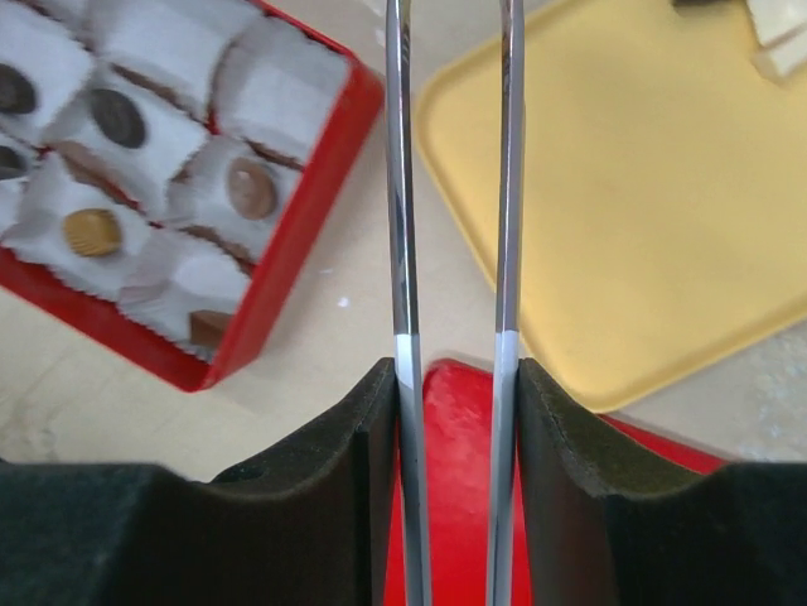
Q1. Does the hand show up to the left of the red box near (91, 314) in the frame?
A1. no

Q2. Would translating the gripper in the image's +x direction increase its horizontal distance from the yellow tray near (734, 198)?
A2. no

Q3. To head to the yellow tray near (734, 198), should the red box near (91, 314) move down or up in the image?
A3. up

